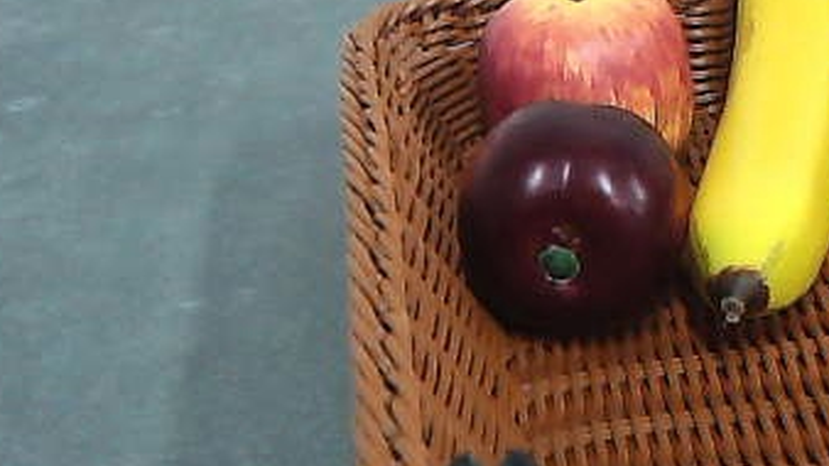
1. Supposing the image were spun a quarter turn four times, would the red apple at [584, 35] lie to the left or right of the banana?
left
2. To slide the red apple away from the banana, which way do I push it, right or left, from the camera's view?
left
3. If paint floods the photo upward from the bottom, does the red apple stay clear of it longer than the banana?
yes
